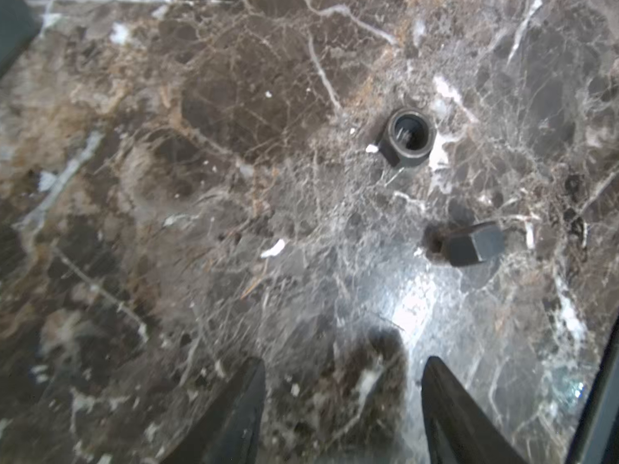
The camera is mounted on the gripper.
[INFO] required lateral move for the black nut at 396,151: right
[INFO] required lateral move for the dark hex nut at 471,245: right
[INFO] depth reading for the dark hex nut at 471,245 (cm): 10
[INFO] Image vertical correction to aim the fingers at the black nut at 396,151: up
